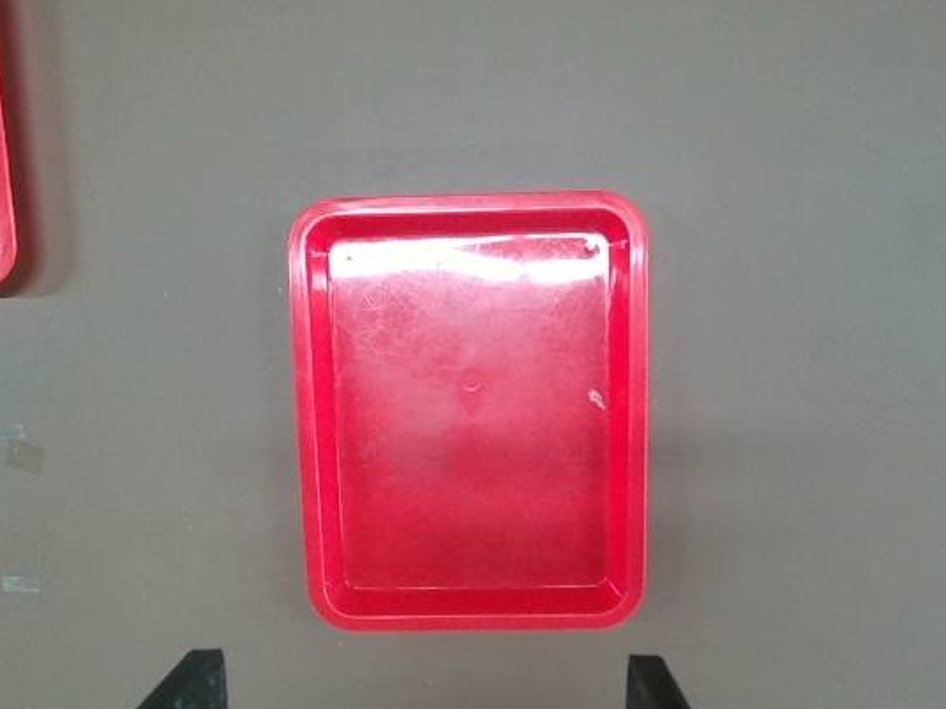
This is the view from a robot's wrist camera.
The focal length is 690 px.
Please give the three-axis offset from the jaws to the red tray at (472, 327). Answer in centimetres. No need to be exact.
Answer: Right 1 centimetre / up 9 centimetres / forward 38 centimetres
